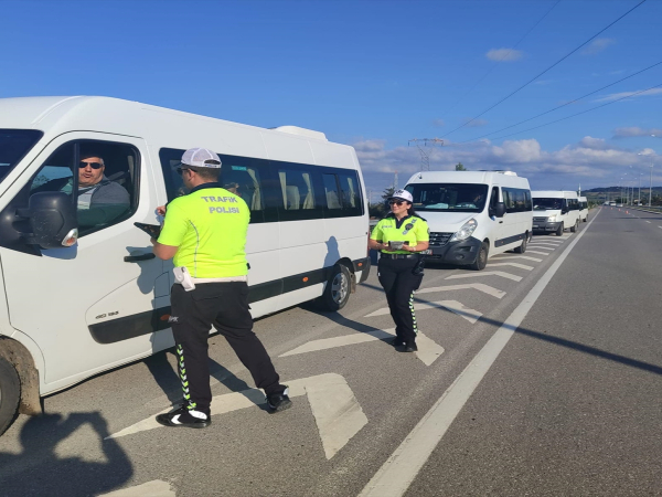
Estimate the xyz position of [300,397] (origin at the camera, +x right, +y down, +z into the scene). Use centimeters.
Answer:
(-24, 120, 477)

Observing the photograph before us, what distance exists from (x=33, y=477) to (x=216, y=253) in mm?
1686

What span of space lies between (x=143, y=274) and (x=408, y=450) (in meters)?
2.45

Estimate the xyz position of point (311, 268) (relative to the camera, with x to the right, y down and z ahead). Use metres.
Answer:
(-0.24, 0.25, 7.31)

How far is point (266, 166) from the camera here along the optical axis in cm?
647

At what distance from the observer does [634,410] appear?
445cm

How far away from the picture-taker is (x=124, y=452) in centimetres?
375

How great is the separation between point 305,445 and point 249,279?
2.44 meters

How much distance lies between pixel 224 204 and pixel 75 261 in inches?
44.2

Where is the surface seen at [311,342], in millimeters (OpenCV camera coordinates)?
(-210, 1038, 6474)

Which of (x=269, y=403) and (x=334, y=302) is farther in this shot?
(x=334, y=302)

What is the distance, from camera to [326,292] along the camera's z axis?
25.7ft

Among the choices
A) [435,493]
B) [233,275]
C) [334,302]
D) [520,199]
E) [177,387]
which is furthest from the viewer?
[520,199]

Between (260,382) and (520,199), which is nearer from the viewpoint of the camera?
(260,382)

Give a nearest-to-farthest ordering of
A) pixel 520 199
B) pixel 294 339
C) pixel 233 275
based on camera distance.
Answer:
pixel 233 275
pixel 294 339
pixel 520 199

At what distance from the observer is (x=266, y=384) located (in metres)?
4.37

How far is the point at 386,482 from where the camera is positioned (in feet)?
11.0

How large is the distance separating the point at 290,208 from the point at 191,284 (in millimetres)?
3012

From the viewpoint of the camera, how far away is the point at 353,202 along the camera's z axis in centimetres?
856

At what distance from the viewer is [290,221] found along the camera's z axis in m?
6.79

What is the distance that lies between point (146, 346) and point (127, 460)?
1.30m

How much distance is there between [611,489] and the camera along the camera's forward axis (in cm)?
325

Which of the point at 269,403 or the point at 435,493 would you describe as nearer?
the point at 435,493
